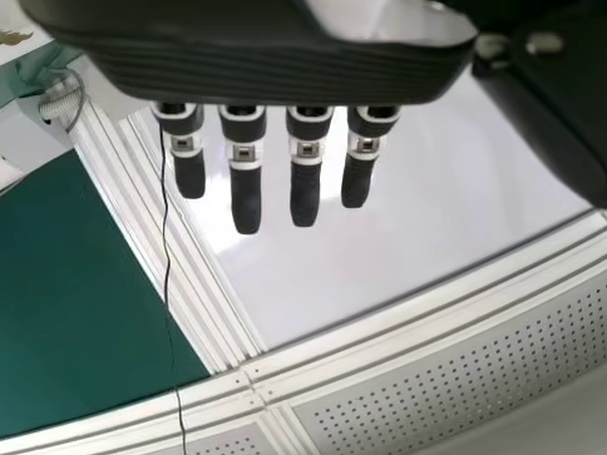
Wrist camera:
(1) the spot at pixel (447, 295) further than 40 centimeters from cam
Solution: yes
